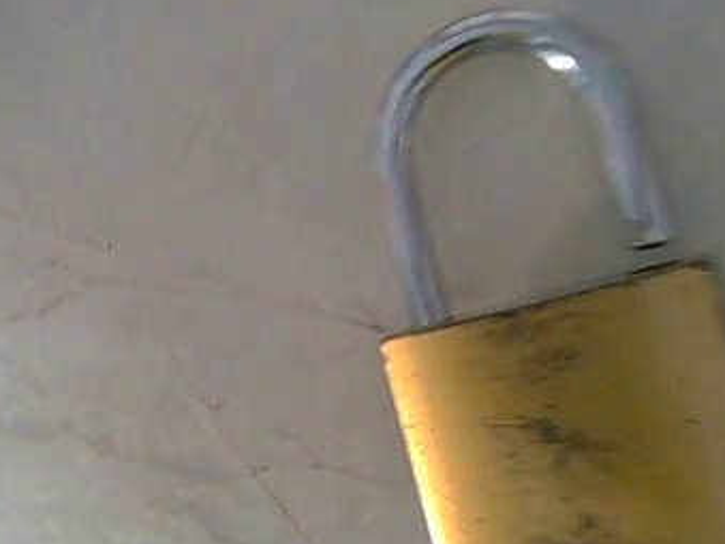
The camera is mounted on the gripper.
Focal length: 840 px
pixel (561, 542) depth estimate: 12.3 centimeters
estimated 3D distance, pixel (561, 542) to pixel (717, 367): 3.2 centimeters
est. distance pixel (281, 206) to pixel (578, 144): 5.2 centimeters
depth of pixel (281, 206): 15.4 centimeters
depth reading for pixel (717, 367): 11.7 centimeters
